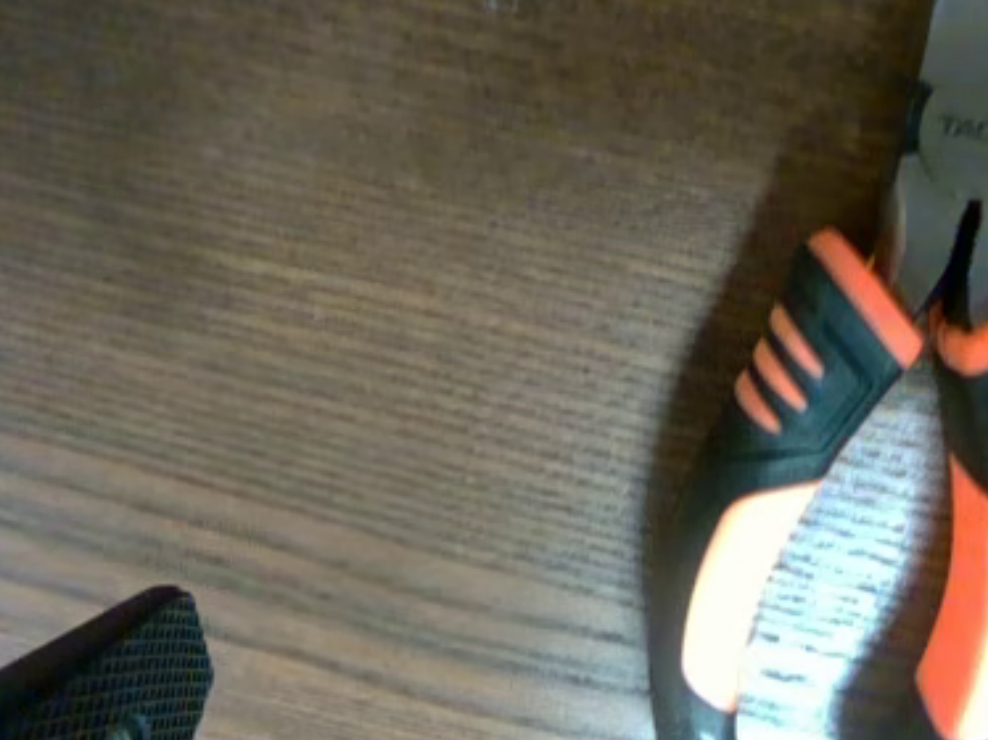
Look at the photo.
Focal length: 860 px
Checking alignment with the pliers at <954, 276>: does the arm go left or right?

Right.

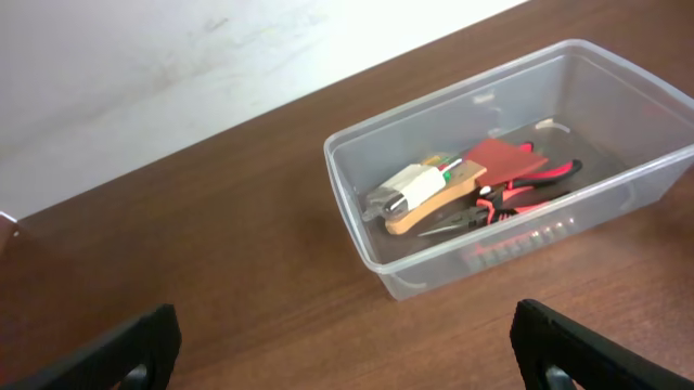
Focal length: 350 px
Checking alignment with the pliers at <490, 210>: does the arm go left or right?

Right.

